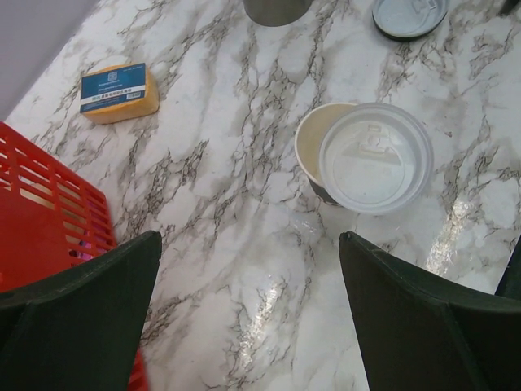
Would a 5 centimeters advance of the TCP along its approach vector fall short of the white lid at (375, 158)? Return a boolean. True
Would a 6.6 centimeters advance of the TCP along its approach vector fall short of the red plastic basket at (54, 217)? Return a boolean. True
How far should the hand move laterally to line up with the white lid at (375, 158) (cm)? Right by 10.2 centimeters.
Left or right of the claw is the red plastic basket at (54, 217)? Left.
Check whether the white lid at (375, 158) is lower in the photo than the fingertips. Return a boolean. False.
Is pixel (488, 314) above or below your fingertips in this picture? Below.
